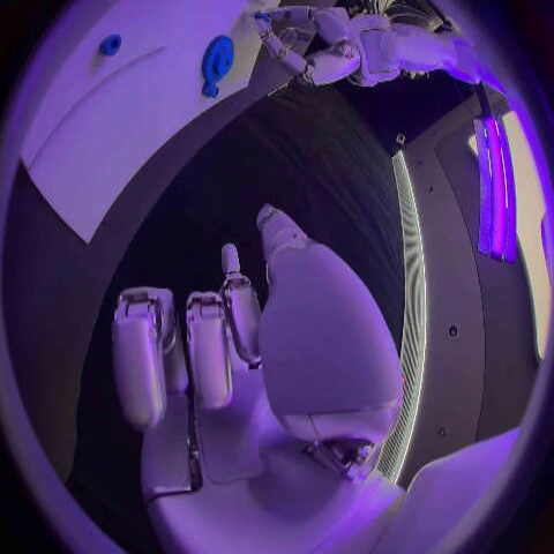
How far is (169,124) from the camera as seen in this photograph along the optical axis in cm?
14.0

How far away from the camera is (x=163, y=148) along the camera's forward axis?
159mm

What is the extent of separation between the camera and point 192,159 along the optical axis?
254 millimetres

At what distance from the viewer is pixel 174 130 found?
159mm

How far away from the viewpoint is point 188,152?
0.23 metres

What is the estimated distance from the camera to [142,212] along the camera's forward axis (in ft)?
0.62

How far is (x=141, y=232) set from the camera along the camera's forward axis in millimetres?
199

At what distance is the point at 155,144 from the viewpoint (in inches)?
5.51
